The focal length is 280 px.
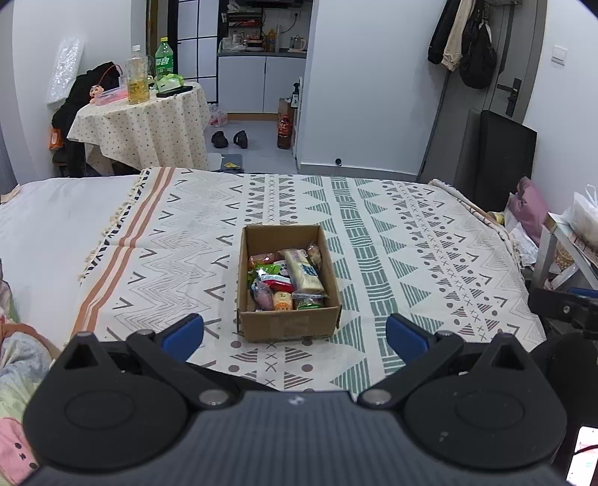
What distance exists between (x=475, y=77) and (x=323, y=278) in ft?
4.714

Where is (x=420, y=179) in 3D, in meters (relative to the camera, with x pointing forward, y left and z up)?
(1.934, -0.957, 0.530)

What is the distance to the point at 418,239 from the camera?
70.8 cm

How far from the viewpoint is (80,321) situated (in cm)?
39.7

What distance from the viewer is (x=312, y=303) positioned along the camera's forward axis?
0.473m

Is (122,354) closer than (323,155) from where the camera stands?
Yes

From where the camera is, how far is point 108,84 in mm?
951

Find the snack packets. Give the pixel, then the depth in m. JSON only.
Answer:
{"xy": [286, 279], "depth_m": 0.500}

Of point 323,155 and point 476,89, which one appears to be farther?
point 323,155

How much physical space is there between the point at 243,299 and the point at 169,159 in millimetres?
785

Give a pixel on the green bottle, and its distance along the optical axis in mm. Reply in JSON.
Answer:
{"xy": [163, 59], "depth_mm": 868}

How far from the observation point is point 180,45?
244.1 centimetres

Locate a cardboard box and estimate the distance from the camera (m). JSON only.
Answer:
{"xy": [290, 324], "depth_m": 0.412}

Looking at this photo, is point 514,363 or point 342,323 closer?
point 514,363

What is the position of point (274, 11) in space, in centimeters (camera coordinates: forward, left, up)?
(227.7, 23.5, 267.1)

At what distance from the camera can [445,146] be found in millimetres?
1564

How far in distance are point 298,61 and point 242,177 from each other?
220.5 cm

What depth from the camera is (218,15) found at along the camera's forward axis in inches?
88.28

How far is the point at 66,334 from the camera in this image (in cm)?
38.5

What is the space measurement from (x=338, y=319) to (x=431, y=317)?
22.3 cm
